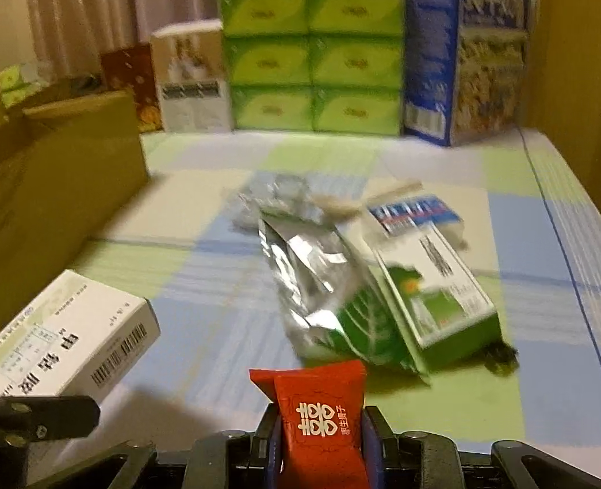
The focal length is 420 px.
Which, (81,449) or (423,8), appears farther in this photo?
(423,8)

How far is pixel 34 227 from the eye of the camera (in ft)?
1.149

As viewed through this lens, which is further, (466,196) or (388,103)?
(388,103)

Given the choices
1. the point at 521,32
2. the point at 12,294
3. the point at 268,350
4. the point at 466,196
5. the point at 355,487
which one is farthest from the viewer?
the point at 521,32

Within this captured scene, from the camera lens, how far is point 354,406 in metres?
0.123

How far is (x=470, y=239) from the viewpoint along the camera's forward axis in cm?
39.6

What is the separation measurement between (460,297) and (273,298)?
148 millimetres

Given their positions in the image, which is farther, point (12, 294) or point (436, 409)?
point (12, 294)

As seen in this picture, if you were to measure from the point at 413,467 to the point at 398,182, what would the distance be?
442 millimetres

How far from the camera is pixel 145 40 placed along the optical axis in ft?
4.962

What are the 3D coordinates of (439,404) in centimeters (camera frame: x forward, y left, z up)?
(24.3, -8.7, -9.8)

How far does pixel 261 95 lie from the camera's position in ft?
2.098

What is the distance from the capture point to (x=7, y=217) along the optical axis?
1.034 feet

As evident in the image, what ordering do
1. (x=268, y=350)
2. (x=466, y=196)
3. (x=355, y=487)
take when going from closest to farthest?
(x=355, y=487) < (x=268, y=350) < (x=466, y=196)

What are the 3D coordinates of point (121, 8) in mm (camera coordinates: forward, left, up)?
(1414, 707, 959)

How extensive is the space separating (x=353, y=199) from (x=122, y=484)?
1.391 ft

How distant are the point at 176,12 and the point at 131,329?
165.3cm

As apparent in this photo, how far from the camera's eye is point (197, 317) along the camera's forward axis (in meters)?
0.329

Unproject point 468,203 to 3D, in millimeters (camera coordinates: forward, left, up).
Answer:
(454, -186, 50)

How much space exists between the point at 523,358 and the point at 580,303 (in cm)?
9.9

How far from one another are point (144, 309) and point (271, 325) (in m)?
0.136

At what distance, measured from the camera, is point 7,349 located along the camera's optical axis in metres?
0.169

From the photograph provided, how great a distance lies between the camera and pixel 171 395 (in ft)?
0.858
